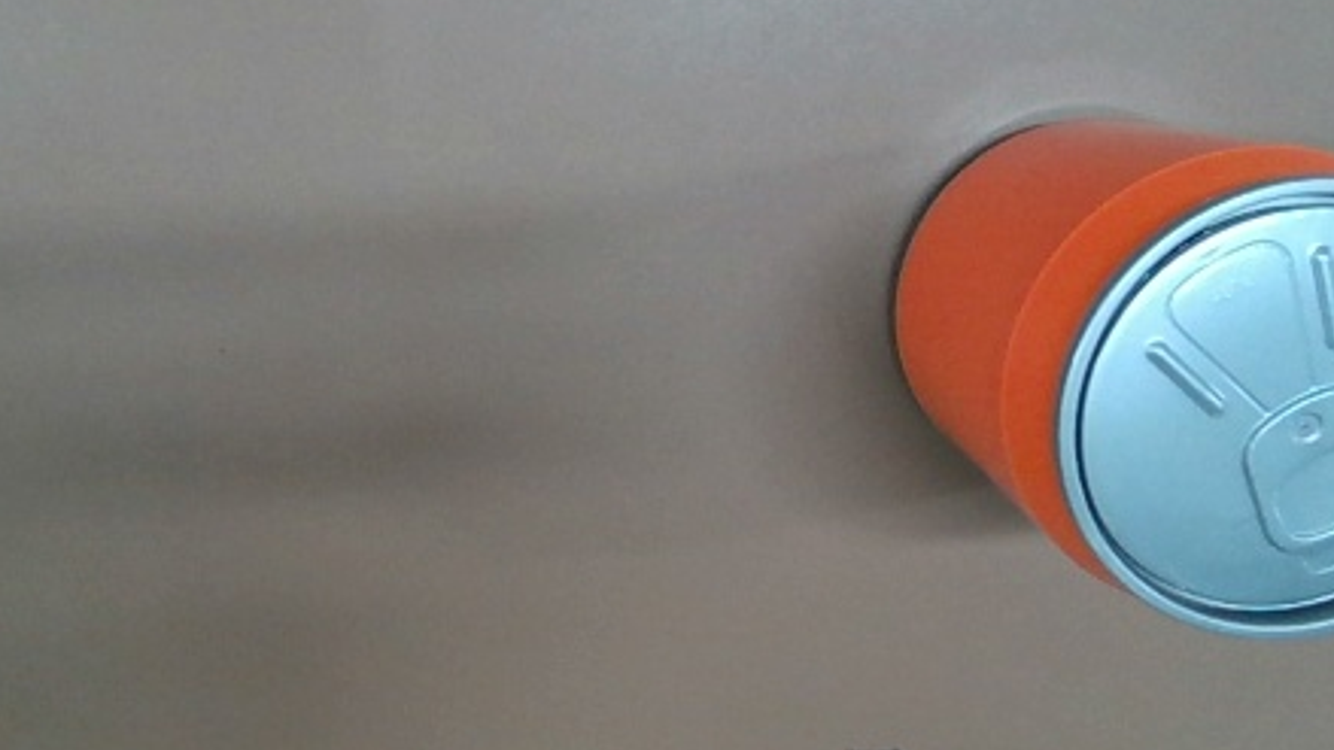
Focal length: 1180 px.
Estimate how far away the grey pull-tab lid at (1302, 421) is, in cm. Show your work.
True span ≈ 16.1 cm
Edge pixels: (1302, 183), (1302, 630)
Span in the image = 630 − 183 = 447 px
Distance = focal length × true span ÷ span in the image = 1180 × 16.1 ÷ 447 = 42.5 cm
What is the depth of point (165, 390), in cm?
61.4
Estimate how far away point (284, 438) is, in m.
0.618
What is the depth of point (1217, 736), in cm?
64.2
